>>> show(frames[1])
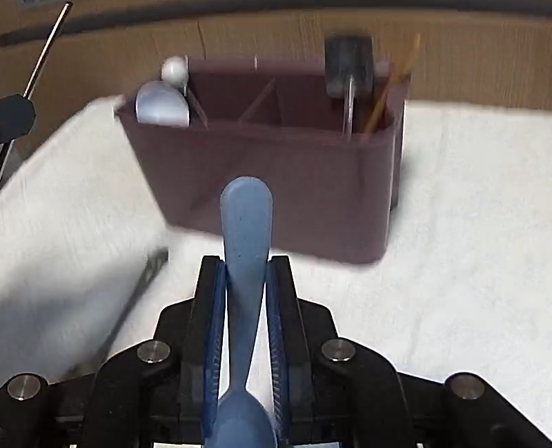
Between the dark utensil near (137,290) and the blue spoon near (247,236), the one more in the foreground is the blue spoon.
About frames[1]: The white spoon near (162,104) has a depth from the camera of 29.1 centimetres.
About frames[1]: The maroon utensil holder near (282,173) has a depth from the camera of 24.3 centimetres.
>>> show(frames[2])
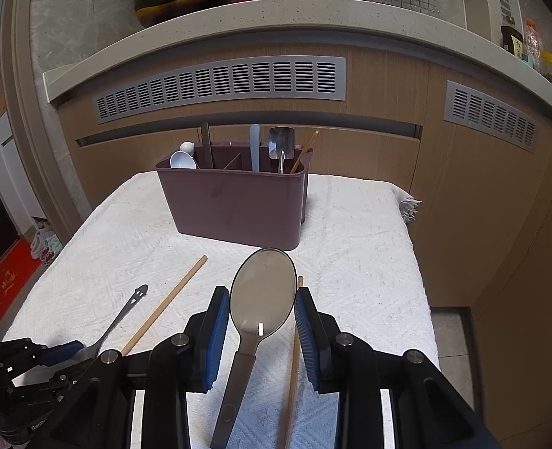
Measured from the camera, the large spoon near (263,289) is 12.0 centimetres away.
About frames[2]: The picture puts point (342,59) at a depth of 32.3 centimetres.
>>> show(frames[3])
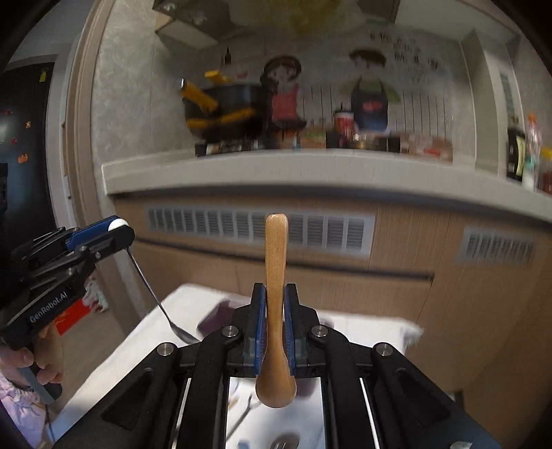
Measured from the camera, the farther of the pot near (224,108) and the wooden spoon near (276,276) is the pot.
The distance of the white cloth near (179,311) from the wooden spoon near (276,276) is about 44.1 centimetres.
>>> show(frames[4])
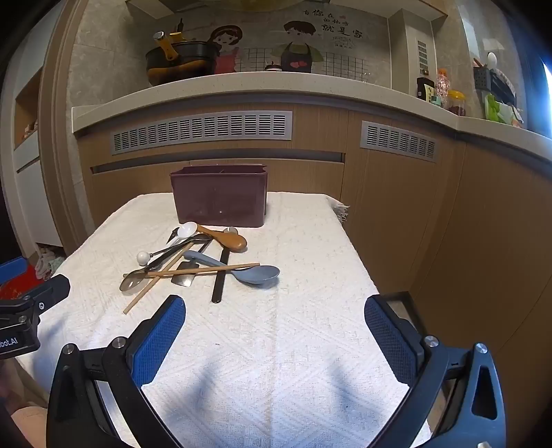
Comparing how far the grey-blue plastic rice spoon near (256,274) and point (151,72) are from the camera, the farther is point (151,72).
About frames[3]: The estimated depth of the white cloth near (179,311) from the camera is 45.1 centimetres.
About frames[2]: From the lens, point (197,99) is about 41.1 centimetres away.
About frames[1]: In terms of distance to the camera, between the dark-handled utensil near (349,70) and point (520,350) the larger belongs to the dark-handled utensil near (349,70).
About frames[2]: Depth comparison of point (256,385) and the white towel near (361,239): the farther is the white towel near (361,239).
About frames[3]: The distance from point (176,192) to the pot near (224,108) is 27.9 centimetres.
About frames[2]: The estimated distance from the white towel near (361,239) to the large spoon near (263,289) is 22.4 centimetres.
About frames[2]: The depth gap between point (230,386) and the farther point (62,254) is 19.1 centimetres.
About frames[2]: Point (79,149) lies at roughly 52.5 centimetres from the camera.
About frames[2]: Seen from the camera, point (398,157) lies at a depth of 40.8 centimetres.
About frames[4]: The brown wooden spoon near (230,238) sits 33.6 centimetres from the camera.
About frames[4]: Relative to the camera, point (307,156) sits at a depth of 54.9 centimetres.
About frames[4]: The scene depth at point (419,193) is 58.0 centimetres.
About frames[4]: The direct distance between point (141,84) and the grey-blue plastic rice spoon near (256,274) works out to 123.3 centimetres.
